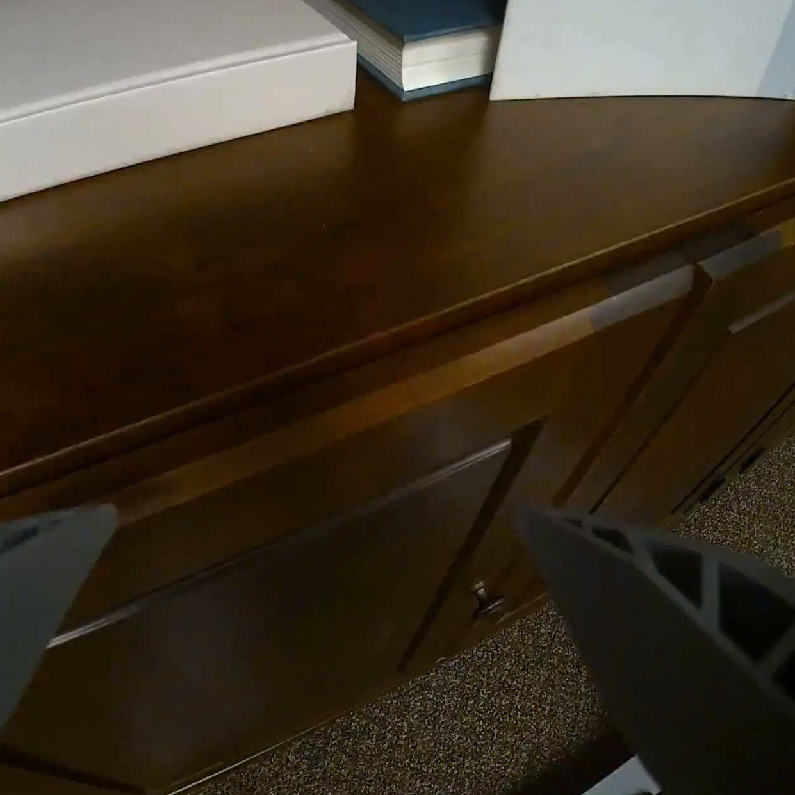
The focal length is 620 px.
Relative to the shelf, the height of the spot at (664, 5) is 5 centimetres.
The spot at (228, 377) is 0 centimetres above the shelf.
